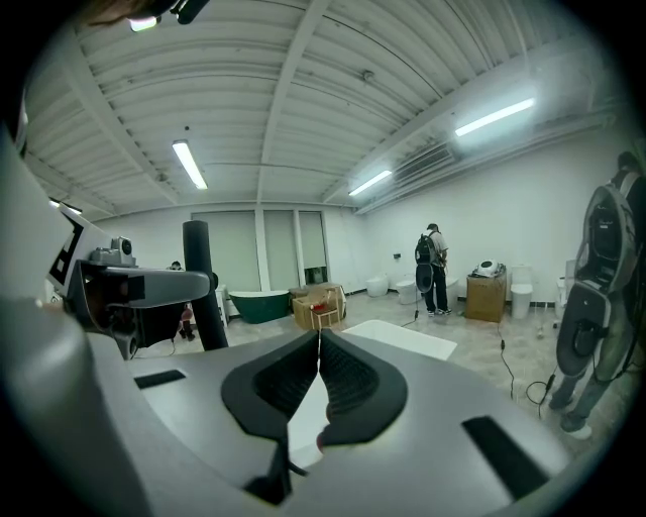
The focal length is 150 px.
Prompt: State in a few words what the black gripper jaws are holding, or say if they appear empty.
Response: Nothing, they appear empty.

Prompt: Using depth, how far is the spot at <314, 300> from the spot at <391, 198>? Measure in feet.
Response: 9.8 feet

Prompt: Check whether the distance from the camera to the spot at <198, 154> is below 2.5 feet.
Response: no

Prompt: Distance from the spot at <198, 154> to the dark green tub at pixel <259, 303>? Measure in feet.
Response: 9.3 feet

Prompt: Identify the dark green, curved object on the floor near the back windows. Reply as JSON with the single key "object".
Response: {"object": "bathtub"}

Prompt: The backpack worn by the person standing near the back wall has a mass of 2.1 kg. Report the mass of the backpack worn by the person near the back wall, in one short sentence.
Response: The backpack has a mass of 2.1 kg.

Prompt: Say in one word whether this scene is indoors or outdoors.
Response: Indoors

